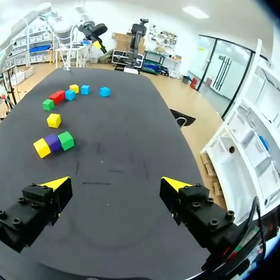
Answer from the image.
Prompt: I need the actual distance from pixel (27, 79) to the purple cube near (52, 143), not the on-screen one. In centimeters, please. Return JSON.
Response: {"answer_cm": 329.5}

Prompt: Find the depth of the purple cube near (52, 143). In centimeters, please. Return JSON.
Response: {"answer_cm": 23.0}

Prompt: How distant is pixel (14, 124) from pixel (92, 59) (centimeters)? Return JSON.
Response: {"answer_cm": 417.7}

